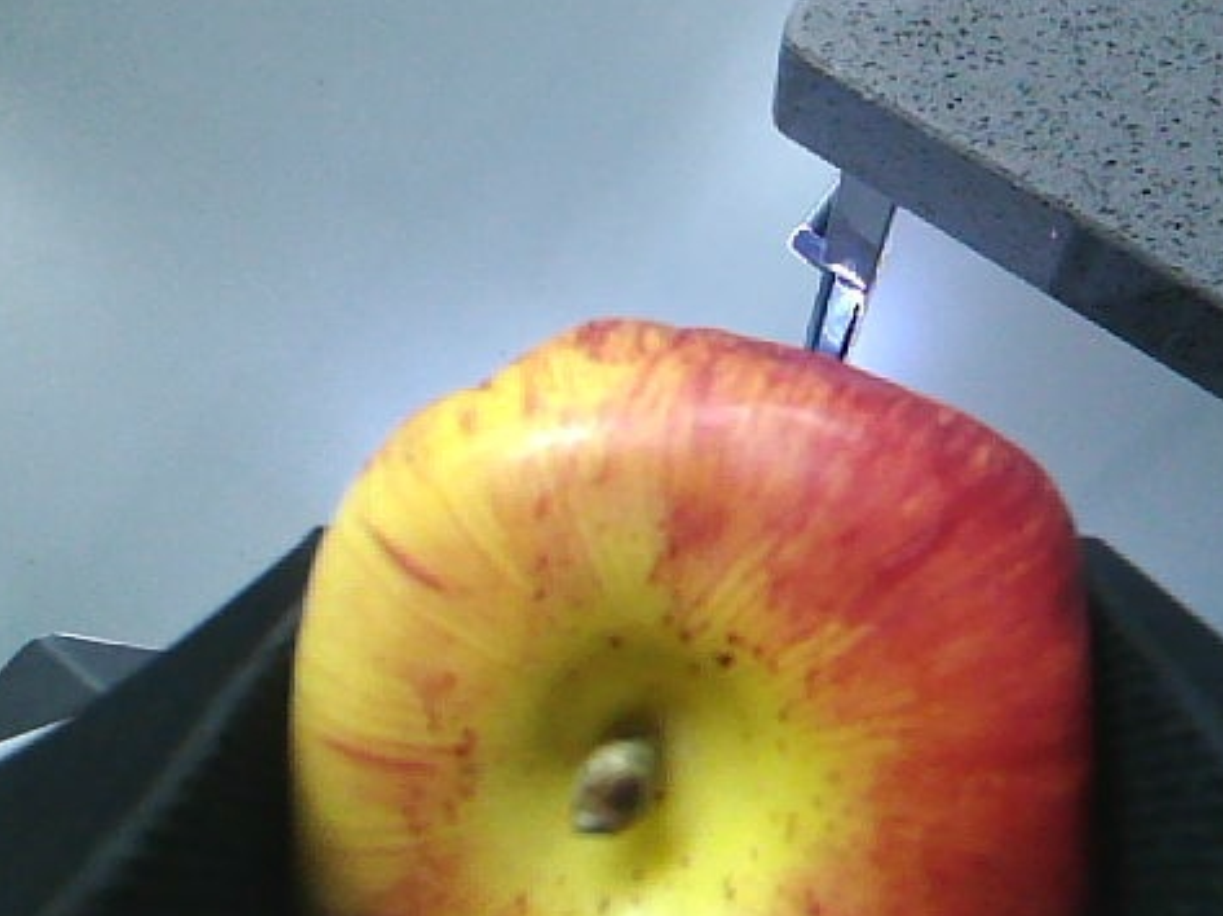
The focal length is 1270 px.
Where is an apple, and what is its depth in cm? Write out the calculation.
Location: (696, 643)
Edges: (298, 644), (1087, 644)
Span in the image = 1087 - 298 = 789 px
True span ~ 5.9 cm
Depth = focal length * true span / span in the image = 1270 * 5.9 / 789 = 9.5 cm
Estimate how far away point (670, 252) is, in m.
1.22
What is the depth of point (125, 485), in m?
1.13
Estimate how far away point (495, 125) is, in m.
1.27
